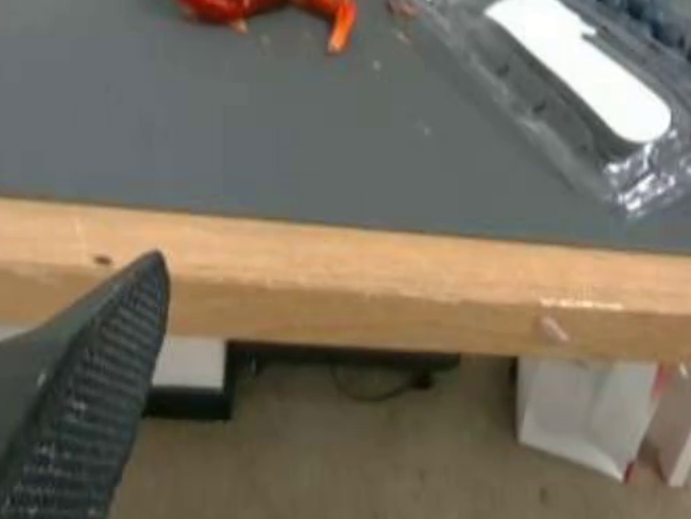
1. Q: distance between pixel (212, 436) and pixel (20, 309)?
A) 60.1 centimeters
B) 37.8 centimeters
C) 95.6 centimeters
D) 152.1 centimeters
C
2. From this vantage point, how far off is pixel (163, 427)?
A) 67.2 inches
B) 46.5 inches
B
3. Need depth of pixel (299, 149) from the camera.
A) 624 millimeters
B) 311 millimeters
B
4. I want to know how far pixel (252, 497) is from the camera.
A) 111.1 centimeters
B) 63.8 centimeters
A
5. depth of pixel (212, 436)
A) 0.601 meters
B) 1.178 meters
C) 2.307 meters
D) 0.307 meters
B
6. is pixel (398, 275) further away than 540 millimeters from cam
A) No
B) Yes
A
